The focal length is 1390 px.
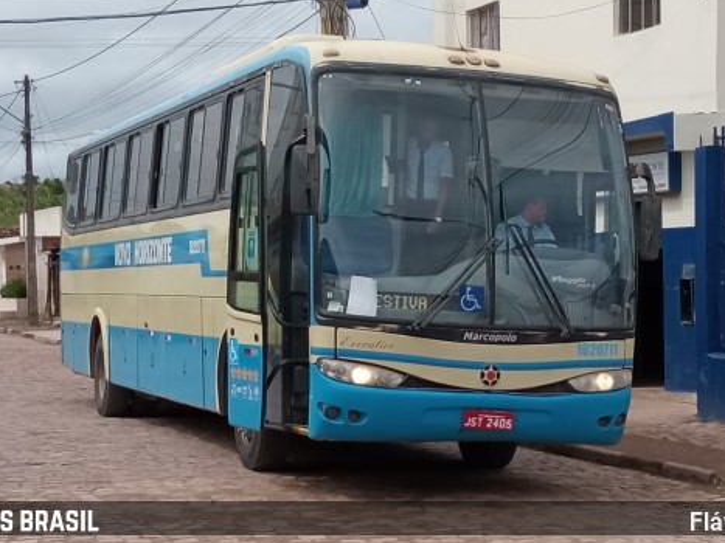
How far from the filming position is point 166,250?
45.8 ft

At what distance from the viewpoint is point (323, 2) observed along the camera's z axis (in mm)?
21437

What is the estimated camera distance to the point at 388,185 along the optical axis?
386 inches

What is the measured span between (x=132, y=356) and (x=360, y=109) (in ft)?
21.3

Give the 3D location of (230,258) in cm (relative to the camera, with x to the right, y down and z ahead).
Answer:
(-109, -11, 1147)

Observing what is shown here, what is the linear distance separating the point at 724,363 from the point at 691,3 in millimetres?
5265

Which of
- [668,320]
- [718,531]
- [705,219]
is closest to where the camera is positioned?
[718,531]

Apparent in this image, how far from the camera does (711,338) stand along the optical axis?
1498 centimetres

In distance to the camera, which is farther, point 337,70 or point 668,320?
point 668,320

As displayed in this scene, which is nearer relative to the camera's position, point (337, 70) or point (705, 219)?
point (337, 70)

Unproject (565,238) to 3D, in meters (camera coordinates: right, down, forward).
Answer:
(1.47, -0.24, 10.06)

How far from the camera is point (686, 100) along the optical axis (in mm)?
17851

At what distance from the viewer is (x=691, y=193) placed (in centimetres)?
1774

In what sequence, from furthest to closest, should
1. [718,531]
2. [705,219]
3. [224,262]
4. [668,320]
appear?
[668,320], [705,219], [224,262], [718,531]

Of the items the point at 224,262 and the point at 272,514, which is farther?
the point at 224,262

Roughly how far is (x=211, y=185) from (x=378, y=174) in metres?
3.04

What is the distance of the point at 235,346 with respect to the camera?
11.3m

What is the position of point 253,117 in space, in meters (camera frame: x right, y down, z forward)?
(-0.88, -1.25, 11.30)

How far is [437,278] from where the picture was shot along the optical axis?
9.67 m

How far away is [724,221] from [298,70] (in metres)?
6.36

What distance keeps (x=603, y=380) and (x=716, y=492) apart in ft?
5.52

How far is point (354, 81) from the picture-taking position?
32.9 feet

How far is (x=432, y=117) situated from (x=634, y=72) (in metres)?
9.64
